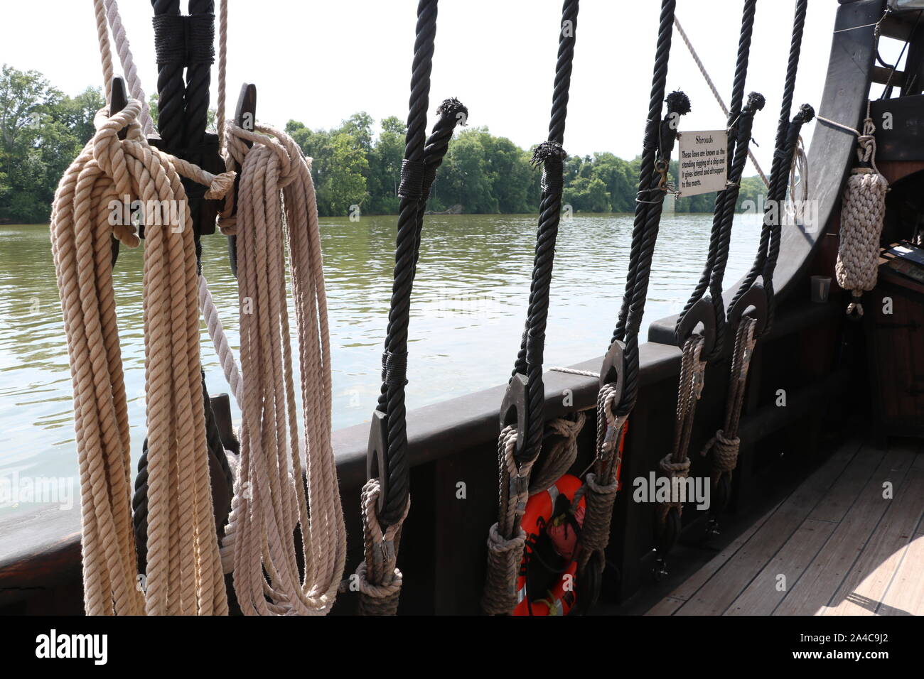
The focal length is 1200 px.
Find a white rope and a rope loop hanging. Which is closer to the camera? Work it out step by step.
White rope: pixel (861, 220), depth ≈ 344.9 cm
Rope loop hanging: pixel (166, 380), depth ≈ 167.9 cm
Compare the depths: 167.9 < 344.9
Closer to the camera: rope loop hanging
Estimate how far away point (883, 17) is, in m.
3.532
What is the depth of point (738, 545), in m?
2.983
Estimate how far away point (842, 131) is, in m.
3.587
